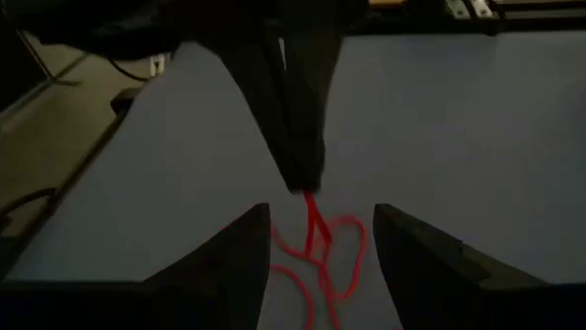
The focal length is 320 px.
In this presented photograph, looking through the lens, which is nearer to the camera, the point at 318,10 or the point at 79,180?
the point at 318,10

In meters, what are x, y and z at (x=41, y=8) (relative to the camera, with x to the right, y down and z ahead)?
(-0.085, -0.053, 0.108)

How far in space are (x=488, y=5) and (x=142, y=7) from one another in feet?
1.629

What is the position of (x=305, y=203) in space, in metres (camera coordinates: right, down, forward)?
(0.010, 0.031, 0.261)

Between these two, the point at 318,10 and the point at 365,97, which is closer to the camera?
the point at 318,10

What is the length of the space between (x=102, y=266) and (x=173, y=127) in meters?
0.159

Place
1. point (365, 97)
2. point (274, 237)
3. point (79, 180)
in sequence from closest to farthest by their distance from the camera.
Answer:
1. point (274, 237)
2. point (79, 180)
3. point (365, 97)

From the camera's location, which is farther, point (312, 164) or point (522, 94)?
point (522, 94)

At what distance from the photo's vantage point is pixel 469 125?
0.309 metres

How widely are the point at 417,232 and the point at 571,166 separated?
0.889 ft

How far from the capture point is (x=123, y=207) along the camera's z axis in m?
0.274

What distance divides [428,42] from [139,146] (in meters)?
0.385

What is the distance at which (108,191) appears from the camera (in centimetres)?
28.9

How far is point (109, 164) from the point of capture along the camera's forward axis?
31.4cm

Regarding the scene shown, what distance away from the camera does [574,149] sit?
0.904 feet

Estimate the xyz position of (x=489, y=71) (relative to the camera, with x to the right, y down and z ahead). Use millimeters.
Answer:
(231, -109, 371)

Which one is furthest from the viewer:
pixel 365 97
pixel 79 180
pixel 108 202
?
pixel 365 97

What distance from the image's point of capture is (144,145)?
330mm

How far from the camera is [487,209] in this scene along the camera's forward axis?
24.1 cm

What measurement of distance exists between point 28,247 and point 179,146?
0.145 m

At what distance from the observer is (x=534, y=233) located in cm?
22.4

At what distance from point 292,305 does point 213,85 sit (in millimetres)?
288

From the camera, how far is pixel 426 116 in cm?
32.5
